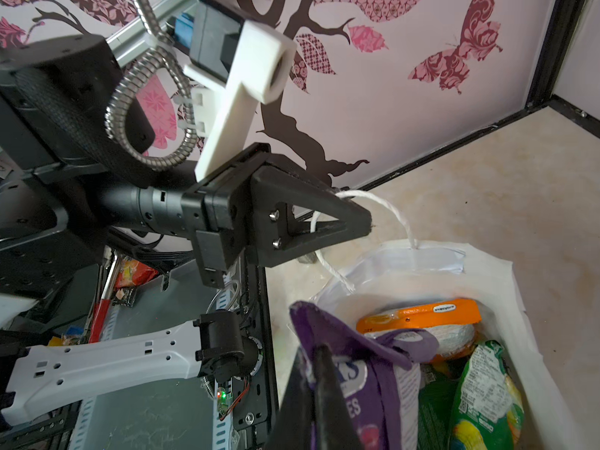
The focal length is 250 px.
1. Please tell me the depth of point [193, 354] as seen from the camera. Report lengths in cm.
37 centimeters.
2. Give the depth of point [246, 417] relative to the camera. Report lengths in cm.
45 centimeters.
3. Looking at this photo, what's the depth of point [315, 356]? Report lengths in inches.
3 inches.
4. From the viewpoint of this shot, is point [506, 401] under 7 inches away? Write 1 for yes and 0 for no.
0
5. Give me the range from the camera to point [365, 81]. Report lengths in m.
0.47 meters.
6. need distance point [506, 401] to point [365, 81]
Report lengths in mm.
482 millimeters.
